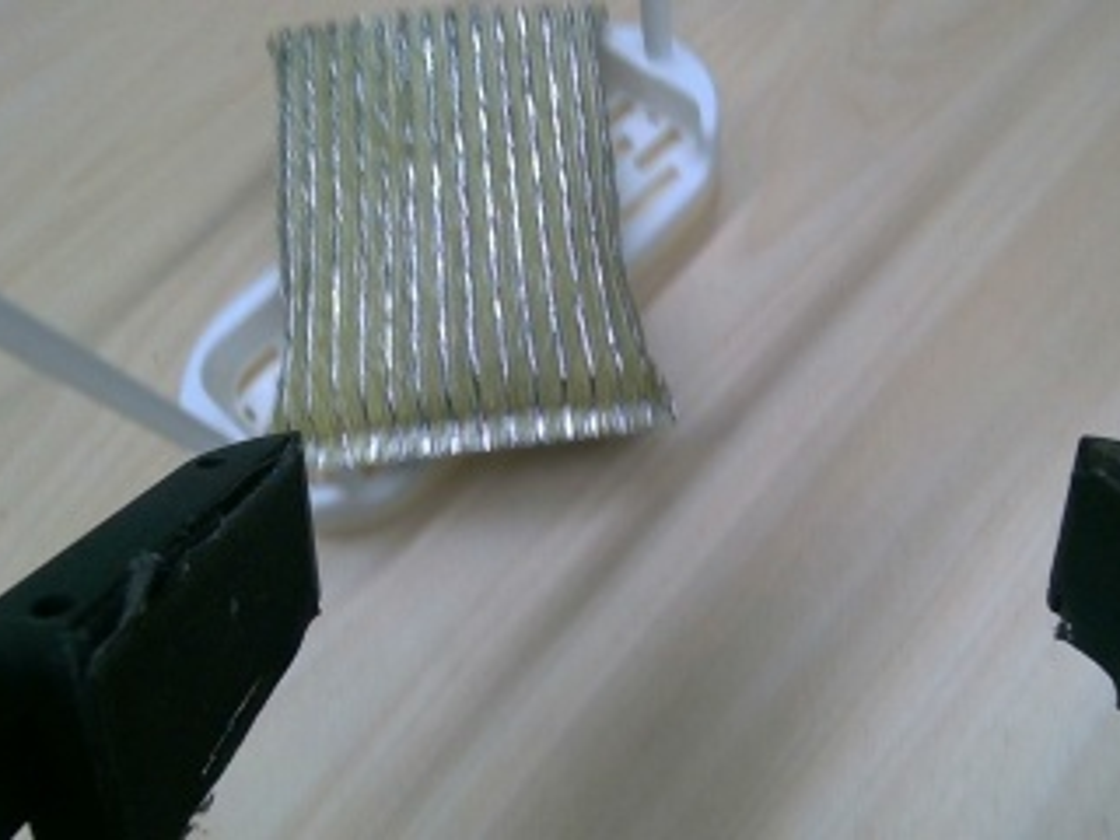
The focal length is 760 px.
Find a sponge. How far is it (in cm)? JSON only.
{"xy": [456, 246], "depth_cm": 18.2}
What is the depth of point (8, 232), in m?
0.244
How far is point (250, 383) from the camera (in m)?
0.198
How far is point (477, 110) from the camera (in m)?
0.193
